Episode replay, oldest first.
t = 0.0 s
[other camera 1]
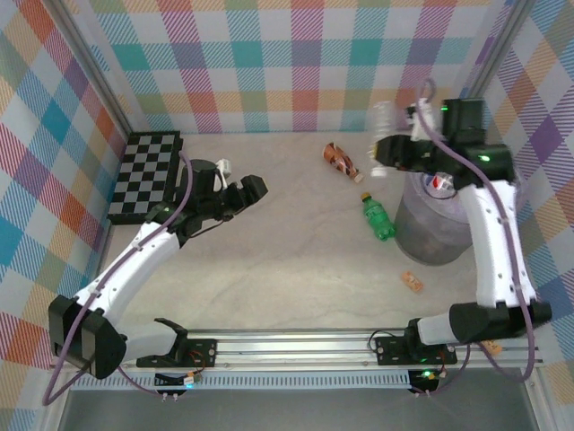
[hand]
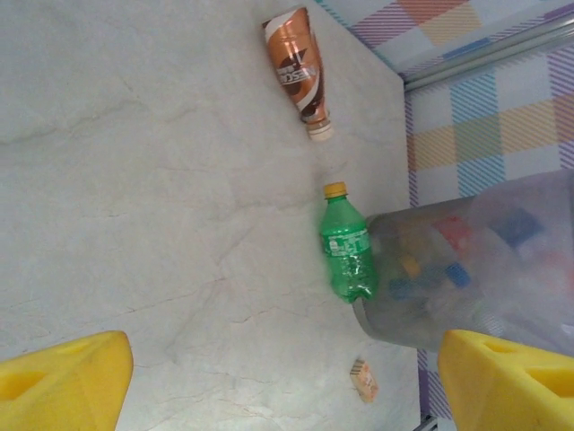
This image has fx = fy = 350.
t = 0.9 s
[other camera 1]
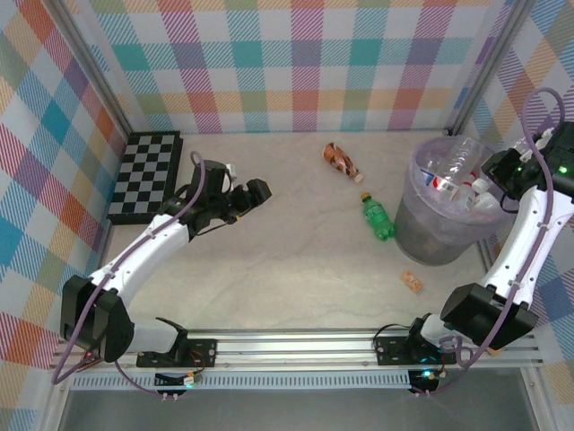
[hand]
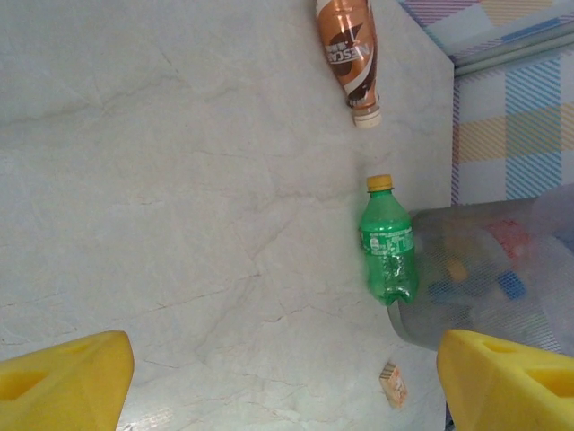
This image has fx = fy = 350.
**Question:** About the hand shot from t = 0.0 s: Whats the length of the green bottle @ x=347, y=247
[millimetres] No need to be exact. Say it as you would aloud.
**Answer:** one hundred fifty-four millimetres

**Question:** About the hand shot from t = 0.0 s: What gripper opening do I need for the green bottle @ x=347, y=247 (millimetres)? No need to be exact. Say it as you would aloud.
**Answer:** fifty-nine millimetres

